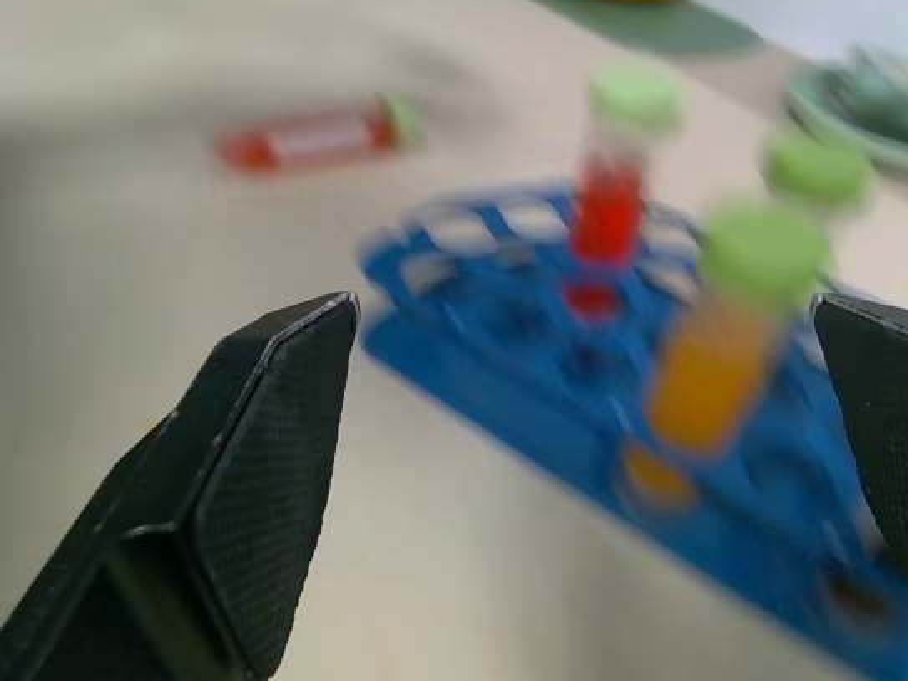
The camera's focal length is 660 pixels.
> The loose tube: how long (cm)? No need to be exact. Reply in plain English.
Measured along its longest side, the loose tube is about 11 cm.
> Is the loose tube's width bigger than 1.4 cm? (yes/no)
yes
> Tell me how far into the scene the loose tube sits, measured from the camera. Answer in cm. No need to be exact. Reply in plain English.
The loose tube lies at roughly 38 cm from the camera.
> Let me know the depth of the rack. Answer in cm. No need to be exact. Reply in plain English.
The distance from the camera to the rack is 23 cm.
